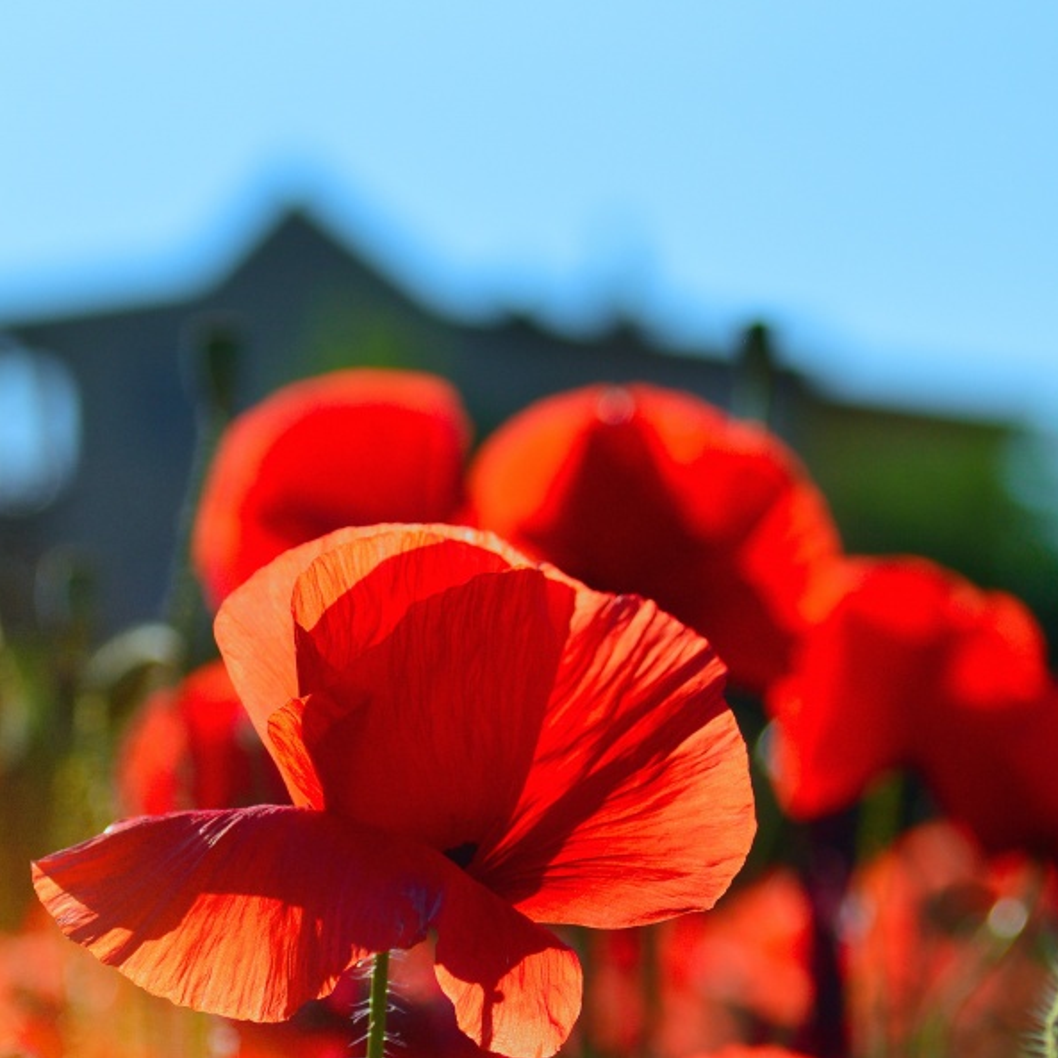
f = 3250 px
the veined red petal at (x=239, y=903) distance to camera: 37.1 cm
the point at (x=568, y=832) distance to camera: 39.8 cm
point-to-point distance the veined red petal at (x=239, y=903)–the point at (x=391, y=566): 4.3 cm
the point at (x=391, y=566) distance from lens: 37.8 cm
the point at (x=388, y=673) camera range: 37.9 cm
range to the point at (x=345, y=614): 38.2 cm
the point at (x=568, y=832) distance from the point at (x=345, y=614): 4.0 cm
